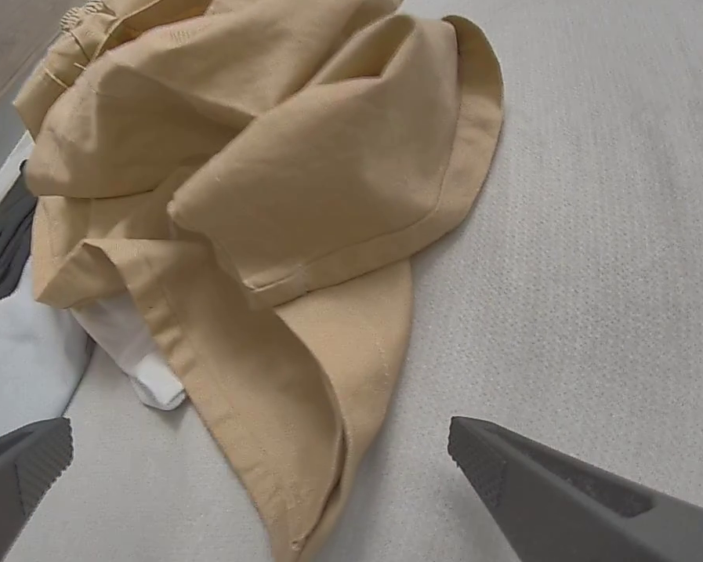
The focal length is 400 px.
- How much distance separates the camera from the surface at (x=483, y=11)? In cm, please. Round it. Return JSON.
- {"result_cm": 20}
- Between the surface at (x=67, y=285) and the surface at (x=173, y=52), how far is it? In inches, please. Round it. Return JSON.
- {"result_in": 4}
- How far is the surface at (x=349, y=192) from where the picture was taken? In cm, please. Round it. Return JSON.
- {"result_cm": 12}
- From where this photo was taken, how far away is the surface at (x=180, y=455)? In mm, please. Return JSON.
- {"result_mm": 151}
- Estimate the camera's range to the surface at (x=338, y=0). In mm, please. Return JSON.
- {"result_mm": 140}
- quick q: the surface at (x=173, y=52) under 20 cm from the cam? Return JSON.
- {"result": true}
